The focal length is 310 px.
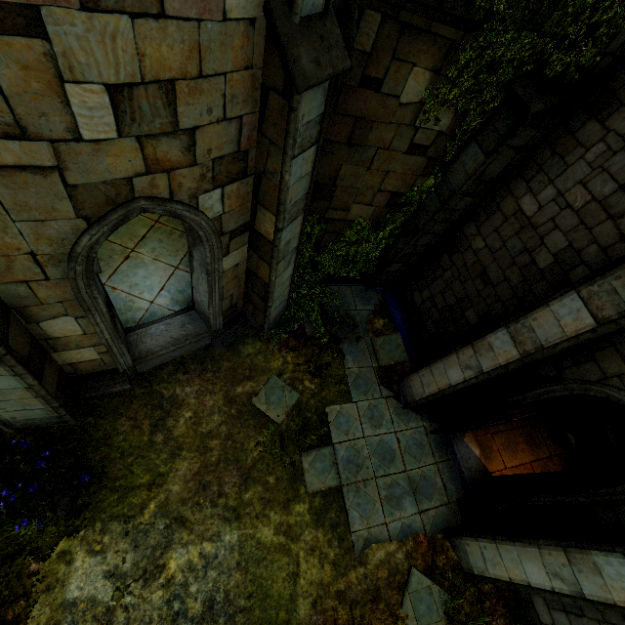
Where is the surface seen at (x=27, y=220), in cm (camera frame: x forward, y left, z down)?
(313, 285, -92)

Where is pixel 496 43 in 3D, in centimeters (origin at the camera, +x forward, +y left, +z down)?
(474, -279, -408)

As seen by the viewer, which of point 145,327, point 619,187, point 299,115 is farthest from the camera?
point 145,327

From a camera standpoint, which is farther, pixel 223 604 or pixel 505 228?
pixel 505 228

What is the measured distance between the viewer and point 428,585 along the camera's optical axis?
18.4ft

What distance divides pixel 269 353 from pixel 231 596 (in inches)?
171

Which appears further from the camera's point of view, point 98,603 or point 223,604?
point 223,604

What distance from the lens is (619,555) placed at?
13.0 feet

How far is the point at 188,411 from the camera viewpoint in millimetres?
6461

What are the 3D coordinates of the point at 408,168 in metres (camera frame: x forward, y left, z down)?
(6.52, -2.01, -3.00)

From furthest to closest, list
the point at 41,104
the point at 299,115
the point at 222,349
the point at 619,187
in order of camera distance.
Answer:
the point at 222,349 → the point at 619,187 → the point at 299,115 → the point at 41,104

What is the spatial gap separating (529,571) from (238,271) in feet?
22.9

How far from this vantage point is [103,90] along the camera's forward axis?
2.58 metres

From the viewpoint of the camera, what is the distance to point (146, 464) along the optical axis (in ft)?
18.7

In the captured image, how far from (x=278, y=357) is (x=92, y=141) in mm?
5373

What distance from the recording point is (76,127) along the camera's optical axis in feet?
8.79

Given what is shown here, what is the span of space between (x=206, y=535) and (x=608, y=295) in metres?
7.21

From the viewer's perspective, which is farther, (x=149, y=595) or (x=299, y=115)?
(x=149, y=595)

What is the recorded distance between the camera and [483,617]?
5391mm

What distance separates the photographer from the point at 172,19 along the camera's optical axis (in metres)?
2.51

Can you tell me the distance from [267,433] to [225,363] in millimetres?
1807

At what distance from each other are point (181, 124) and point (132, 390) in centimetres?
528

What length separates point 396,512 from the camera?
637cm
